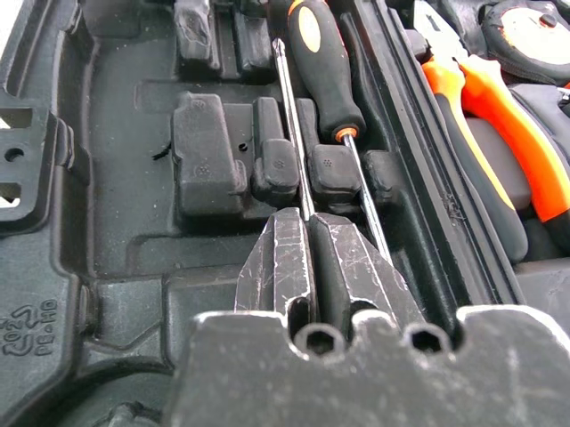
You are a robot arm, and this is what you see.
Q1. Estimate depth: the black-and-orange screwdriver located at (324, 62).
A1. 0.152 meters

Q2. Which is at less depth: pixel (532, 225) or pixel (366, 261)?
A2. Pixel (366, 261)

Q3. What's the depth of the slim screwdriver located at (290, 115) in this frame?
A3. 0.140 meters

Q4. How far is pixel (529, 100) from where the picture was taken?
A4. 0.165 meters

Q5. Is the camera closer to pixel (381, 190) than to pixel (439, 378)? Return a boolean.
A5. False

